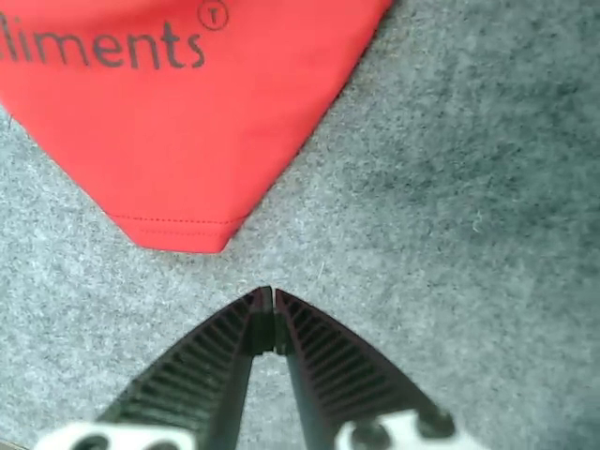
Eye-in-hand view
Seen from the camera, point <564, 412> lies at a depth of 167 millimeters.
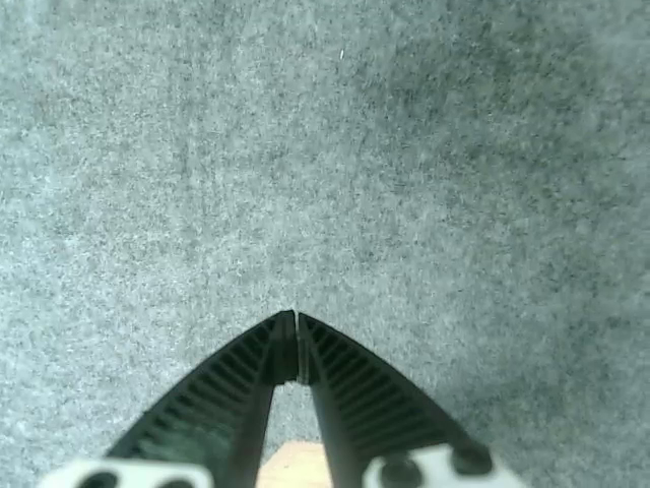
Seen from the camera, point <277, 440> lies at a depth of 234 millimeters.
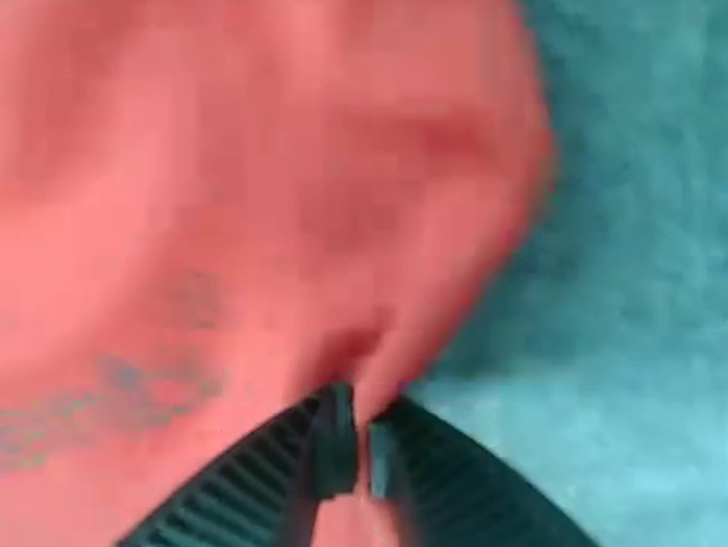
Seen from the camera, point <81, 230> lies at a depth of 133 millimeters.
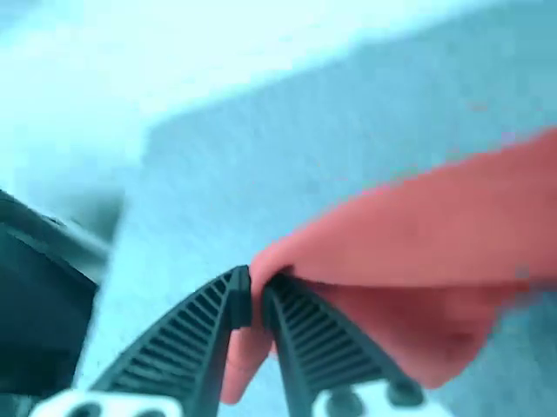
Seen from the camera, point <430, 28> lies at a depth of 490 millimeters.
